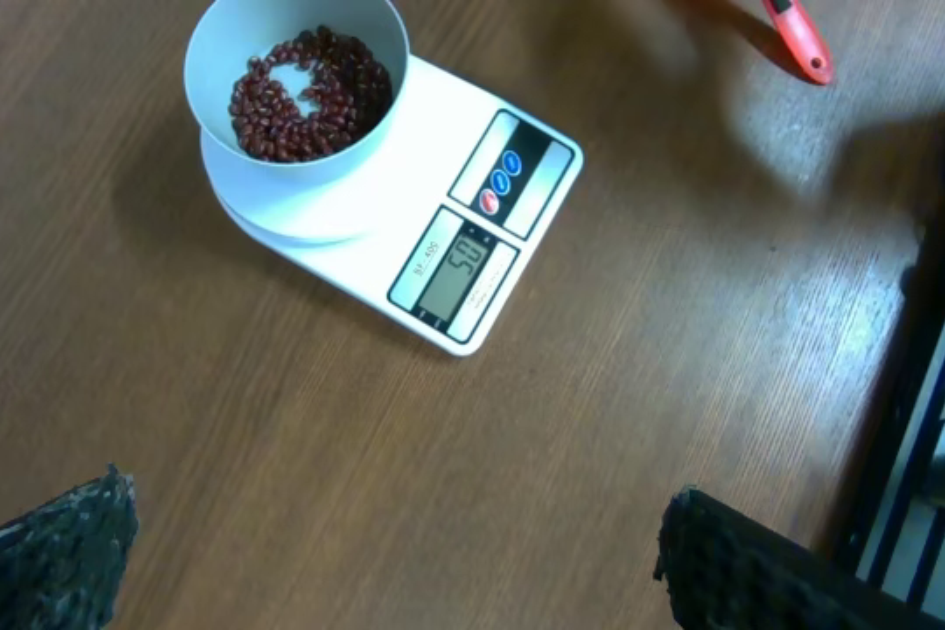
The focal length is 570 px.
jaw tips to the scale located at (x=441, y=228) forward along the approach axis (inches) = 10.2
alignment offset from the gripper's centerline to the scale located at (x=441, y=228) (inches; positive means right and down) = (0.8, 1.2)
